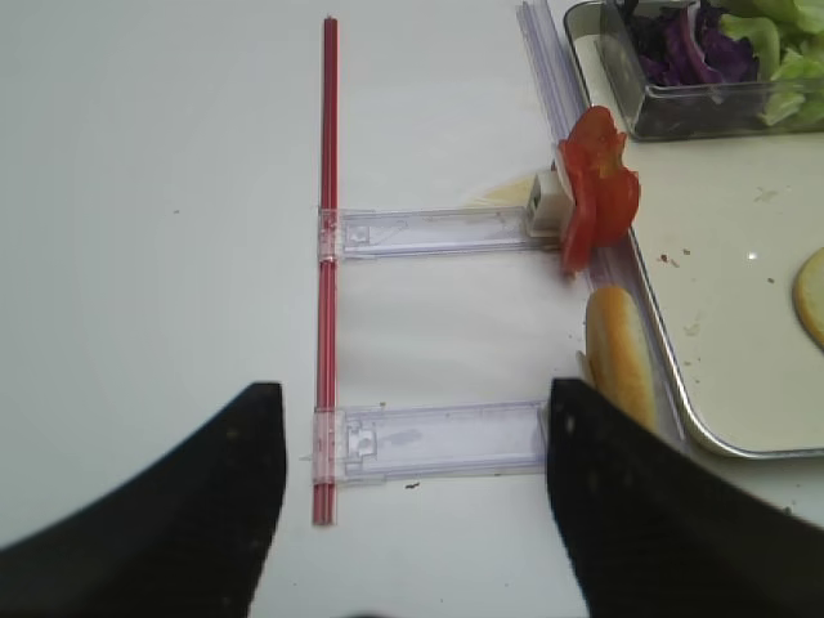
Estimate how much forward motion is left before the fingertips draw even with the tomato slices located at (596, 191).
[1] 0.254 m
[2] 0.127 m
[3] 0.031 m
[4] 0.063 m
1

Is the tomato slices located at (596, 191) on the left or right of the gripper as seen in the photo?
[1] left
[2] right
2

